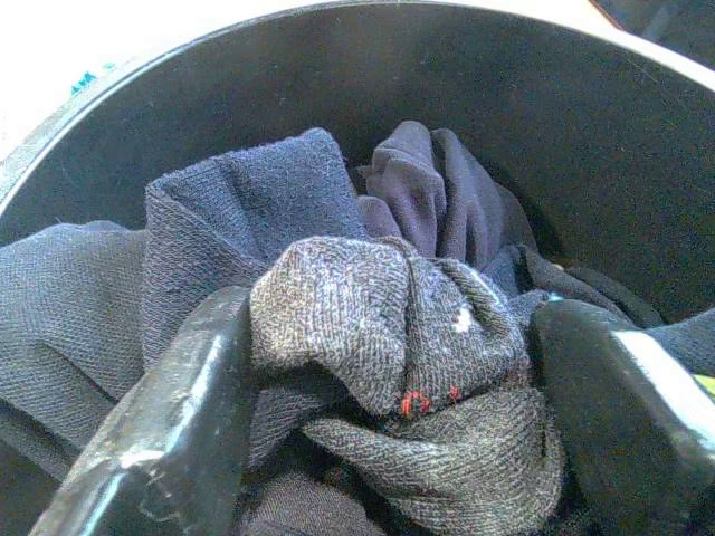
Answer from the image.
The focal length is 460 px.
Input: How far from the camera would you say the purplish-grey cloth seen at (436,190) is?
(A) 411 millimeters
(B) 208 millimeters
Output: B
Input: The grey knitted garment seen at (379,336) — depth?
(A) 17 millimeters
(B) 36 millimeters
(C) 76 millimeters
(D) 161 millimeters
Output: C
Input: Checking: how far is the purplish-grey cloth seen at (436,190) from the grey knitted garment seen at (379,336)?
(A) 97 millimeters
(B) 144 millimeters
Output: B
Input: camera to the point at (225,423) distance pls
(A) 38 millimeters
(B) 69 millimeters
Output: B
Input: 40 millimeters — is the point at (44,359) closer than that to the camera?
(A) No
(B) Yes
Output: A
Input: Compare the point at (59,460) with the point at (577,410): which one is closer to the camera?
(A) the point at (59,460)
(B) the point at (577,410)
Output: B
Input: What distance is the point at (429,510) from the camera at?
(A) 135 millimeters
(B) 77 millimeters
Output: B
